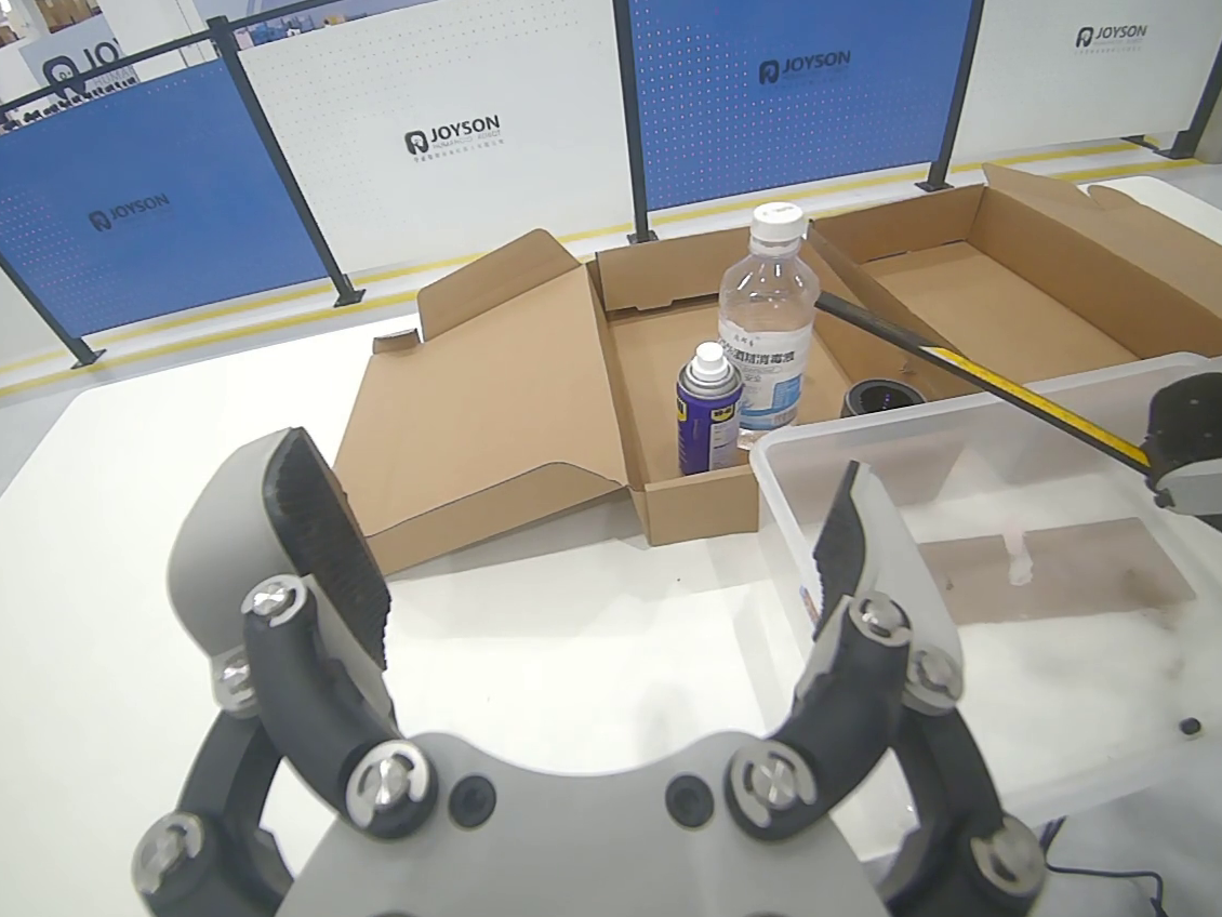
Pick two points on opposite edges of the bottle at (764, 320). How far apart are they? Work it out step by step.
True size ≈ 17.7 cm
Edge pixels: (745, 448), (783, 202)
Apparent size = √((783 - 745)² + (448 - 202)²) = 249 px
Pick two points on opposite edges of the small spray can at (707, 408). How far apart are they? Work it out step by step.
True size ≈ 4.0 cm
Edge pixels: (677, 408), (739, 408)
Apparent size = 739 - 677 = 62 px
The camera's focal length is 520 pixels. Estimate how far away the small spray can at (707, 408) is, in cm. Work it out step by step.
Depth = focal length × true size / apparent size = 520 × 4.0 / 62 = 33.5 cm
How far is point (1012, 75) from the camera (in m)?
2.146
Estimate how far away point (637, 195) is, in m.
2.386
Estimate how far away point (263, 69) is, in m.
1.908
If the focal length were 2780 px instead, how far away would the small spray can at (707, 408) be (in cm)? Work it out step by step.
Depth = focal length × true size / apparent size = 2780 × 4.0 / 62 = 179.4 cm
